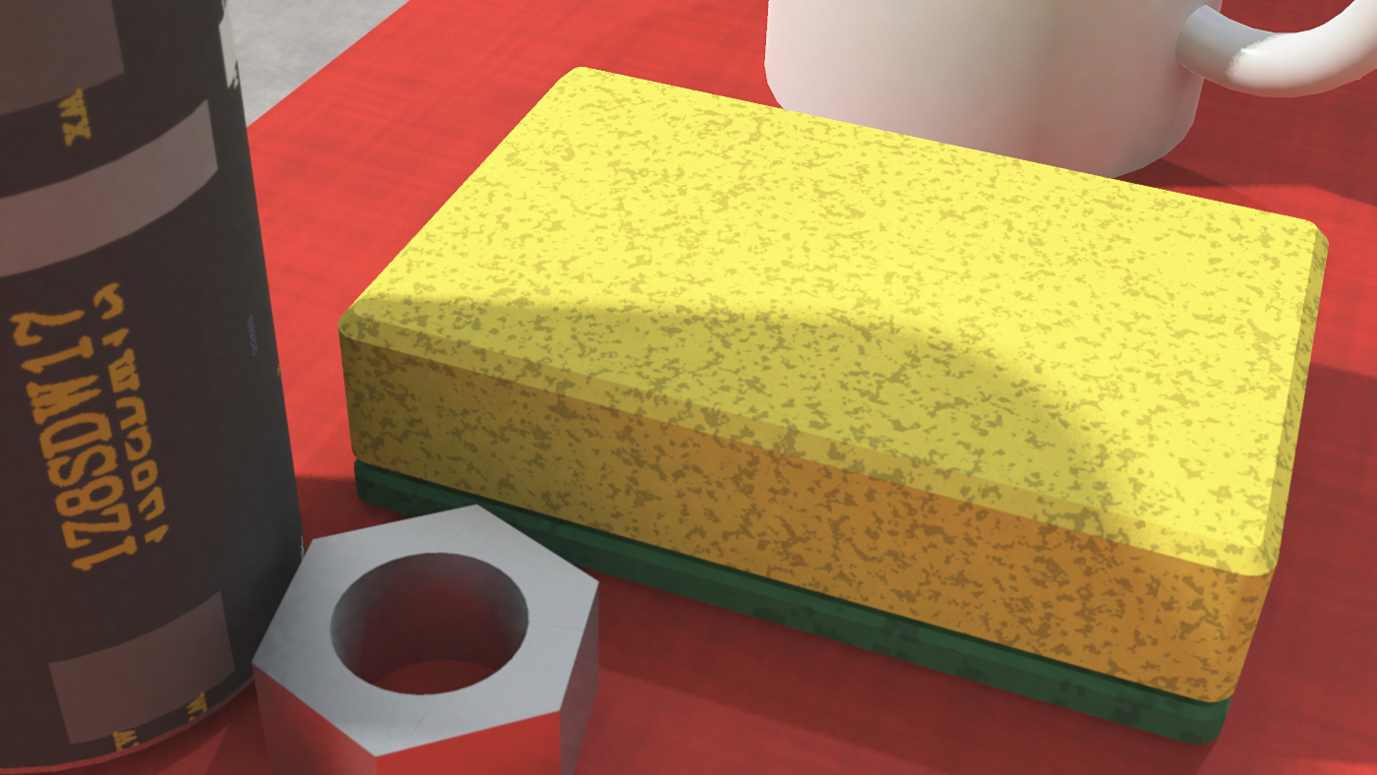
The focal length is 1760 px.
Tell me how far into the scene the nut @ x=425, y=616 sits, measured from the camera.
=> That's 19.8 cm.
How far does the camera sit from the sponge @ x=858, y=388?
=> About 19.8 cm.
Need to know the nearer one: the surface at x=6, y=745 or the surface at x=35, y=37.
=> It's the surface at x=35, y=37.
